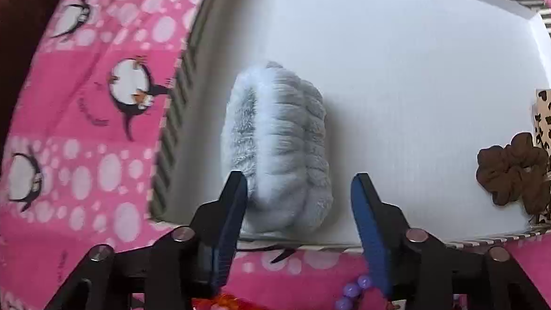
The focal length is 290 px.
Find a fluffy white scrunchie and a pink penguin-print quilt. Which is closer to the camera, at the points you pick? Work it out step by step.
Fluffy white scrunchie: pixel (273, 128), depth ≈ 12.8 cm
Pink penguin-print quilt: pixel (83, 134), depth ≈ 16.0 cm
Comparison: 12.8 < 16.0
Closer: fluffy white scrunchie
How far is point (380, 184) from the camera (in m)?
0.17
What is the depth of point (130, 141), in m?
0.17
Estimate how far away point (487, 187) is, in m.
0.16
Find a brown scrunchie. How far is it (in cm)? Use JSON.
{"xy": [511, 173], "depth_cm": 15.5}
